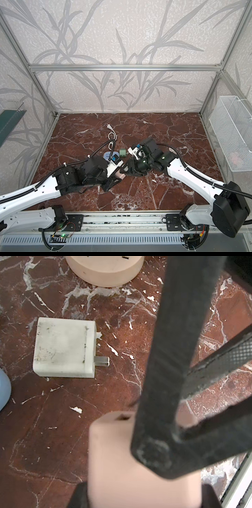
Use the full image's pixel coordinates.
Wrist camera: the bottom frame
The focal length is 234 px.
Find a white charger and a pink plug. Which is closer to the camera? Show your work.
White charger: at (64, 348), depth ≈ 23.3 cm
Pink plug: at (114, 459), depth ≈ 7.8 cm
Depths: 7.8 < 23.3
Closer: pink plug
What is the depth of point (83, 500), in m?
0.080
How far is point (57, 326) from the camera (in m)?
0.237
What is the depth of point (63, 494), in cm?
23.1
